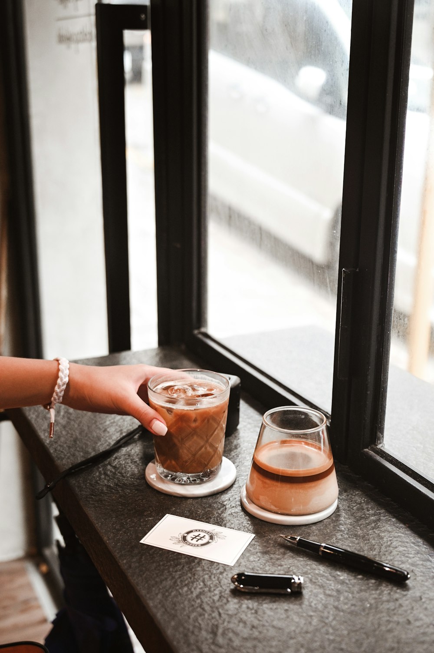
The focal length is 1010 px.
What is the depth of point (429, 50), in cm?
89.0
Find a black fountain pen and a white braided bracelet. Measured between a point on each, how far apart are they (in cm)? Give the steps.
Black fountain pen: pixel (350, 558), depth ≈ 85.7 cm
White braided bracelet: pixel (58, 390), depth ≈ 102.5 cm
Gap across the image ≈ 30.5 cm
Depth gap = 102.5 - 85.7 = 16.8 cm
Total distance = √(gap across the image² + depth gap²) = √(30.5² + 16.8²) = 34.8 cm
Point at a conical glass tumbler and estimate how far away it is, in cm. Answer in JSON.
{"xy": [292, 465], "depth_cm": 90.9}
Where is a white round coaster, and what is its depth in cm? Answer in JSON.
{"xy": [284, 517], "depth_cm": 91.8}
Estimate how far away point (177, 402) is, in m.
0.956
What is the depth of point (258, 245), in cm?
126.8
